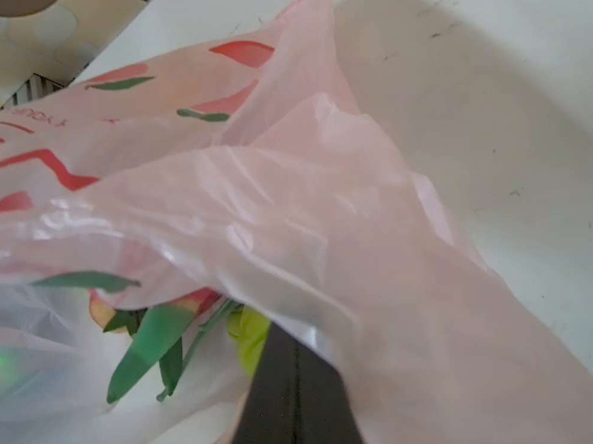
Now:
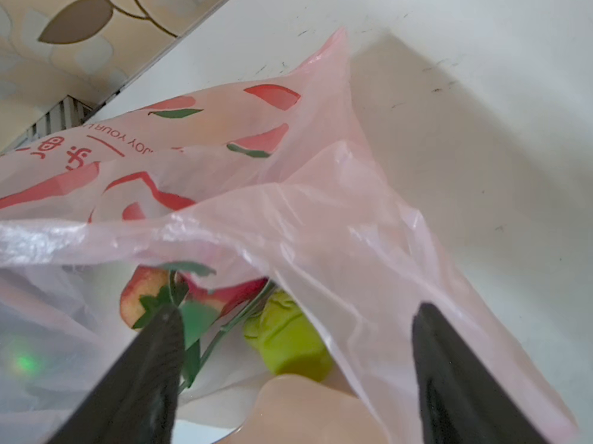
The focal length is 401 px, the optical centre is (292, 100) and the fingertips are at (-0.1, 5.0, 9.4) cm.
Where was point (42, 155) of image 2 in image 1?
out of view
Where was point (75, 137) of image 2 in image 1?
out of view
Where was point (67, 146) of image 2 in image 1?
out of view
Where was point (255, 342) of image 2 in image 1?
[238, 344]
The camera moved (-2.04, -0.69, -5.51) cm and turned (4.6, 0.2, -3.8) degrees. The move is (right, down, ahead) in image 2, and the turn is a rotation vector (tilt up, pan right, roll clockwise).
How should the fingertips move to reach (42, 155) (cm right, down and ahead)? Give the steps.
In image 1: out of view, so can't triangulate
Depth by eye ≈ 25.1 cm
Right of the camera ≈ -15.7 cm
Down from the camera ≈ 3.2 cm
From the fingertips = (right, down, depth) - fingertips = (-15.7, 3.2, 25.1) - (-0.1, 5.0, 9.4) = (-15.6, -1.8, 15.7) cm
Would closing now pinch that exact spot? no
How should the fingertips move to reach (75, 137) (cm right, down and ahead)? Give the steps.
In image 1: out of view, so can't triangulate
Depth by eye ≈ 26.3 cm
Right of the camera = (x - centre x) · depth / focal length = (75 - 292) · 26.3 / 401 = -14.2 cm
Down from the camera = (y - centre y) · depth / focal length = (137 - 100) · 26.3 / 401 = 2.4 cm
From the fingertips = (right, down, depth) - fingertips = (-14.2, 2.4, 26.3) - (-0.1, 5.0, 9.4) = (-14.1, -2.6, 16.9) cm
Would closing now pinch that exact spot? no
